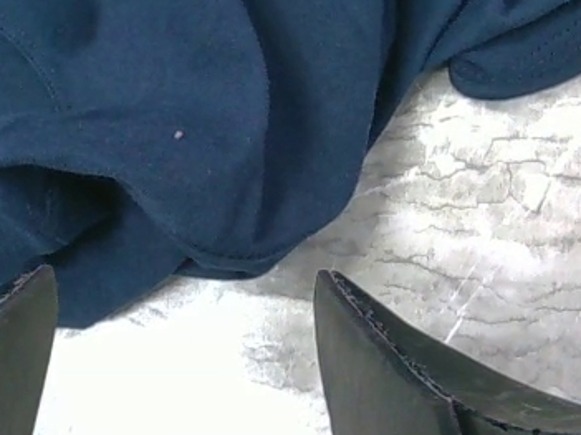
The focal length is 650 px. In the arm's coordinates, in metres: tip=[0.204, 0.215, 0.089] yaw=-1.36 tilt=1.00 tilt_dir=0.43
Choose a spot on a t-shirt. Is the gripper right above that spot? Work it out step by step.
T-shirt: pixel (194, 7)
Going straight down, the gripper lands at: (266, 279)
Offset right in the image ≈ -0.006 m
Offset up in the image ≈ 0.076 m
Image right, in the arm's axes = (cos(yaw), sin(yaw)) = (cos(-1.36), sin(-1.36)) = (0.209, -0.978)
Image up, in the arm's axes = (-sin(yaw), cos(yaw)) = (0.978, 0.209)
Move = offset right × image right + offset up × image up = -0.006 × (0.209, -0.978) + 0.076 × (0.978, 0.209) = (0.073, 0.022) m
New position = tip + move = (0.204, 0.215) + (0.073, 0.022) = (0.277, 0.237) m
Distance to move = √(0.073² + 0.022²) = 0.076 m
Lined up (within 0.02 m)? 0.076 ≥ 0.02, so no
